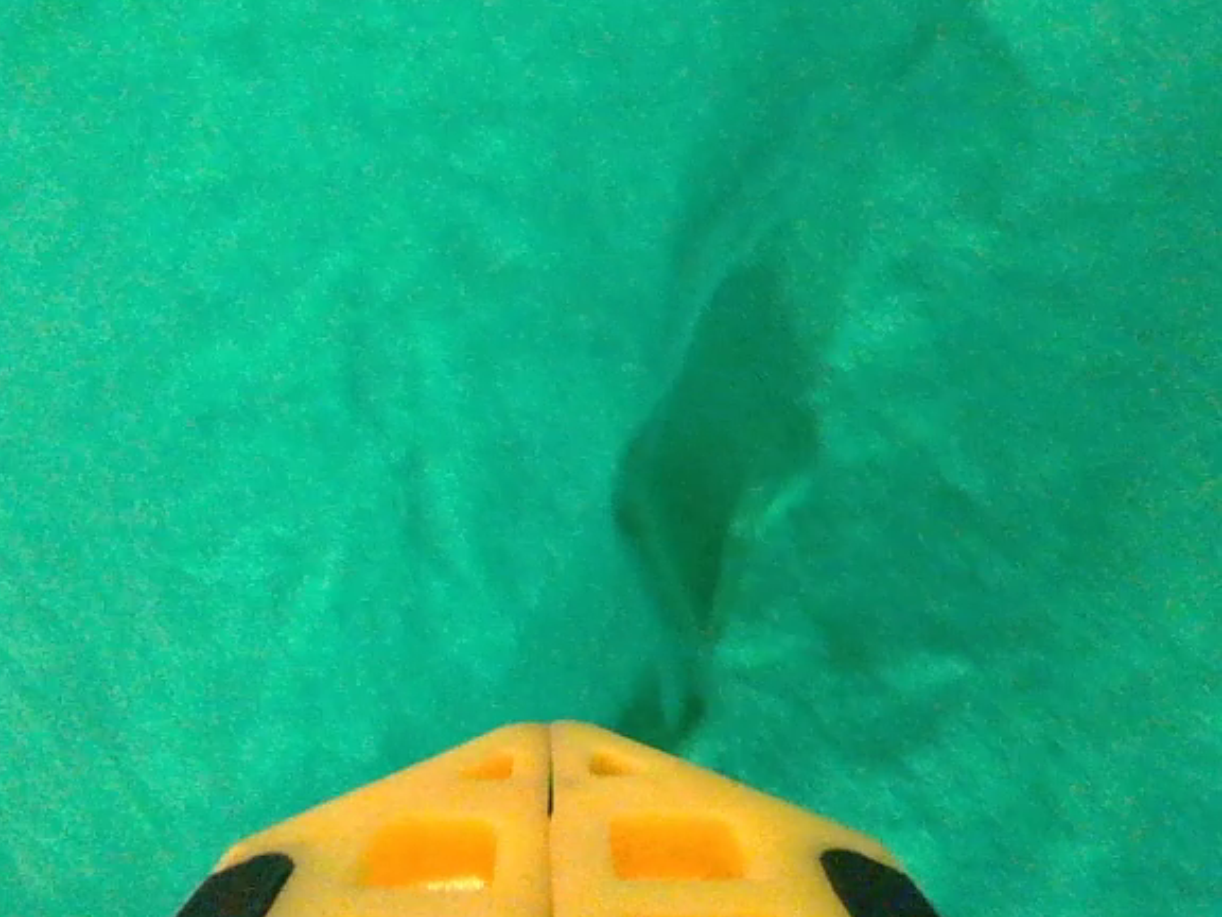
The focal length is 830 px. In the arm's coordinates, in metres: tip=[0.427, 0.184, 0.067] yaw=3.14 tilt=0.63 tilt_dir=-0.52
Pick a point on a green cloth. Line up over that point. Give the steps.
Green cloth: at (289, 372)
Spot straight below the gripper: (704, 636)
Error right in the image ≈ -0.088 m
Error up in the image ≈ 0.039 m
Image right, in the arm's axes = (cos(yaw), sin(yaw)) = (cos(3.14), sin(3.14)) = (-1.000, 0.002)
Image up, in the arm's axes = (-sin(yaw), cos(yaw)) = (-0.002, -1.000)
Move = error right × image right + error up × image up = -0.088 × (-1.000, 0.002) + 0.039 × (-0.002, -1.000) = (0.088, -0.039) m
New position = tip + move = (0.427, 0.184) + (0.088, -0.039) = (0.515, 0.145) m
Distance to move = √(0.088² + (-0.039)²) = 0.096 m
Lined up before moving (within 0.02 m)? 0.096 ≥ 0.02, so no
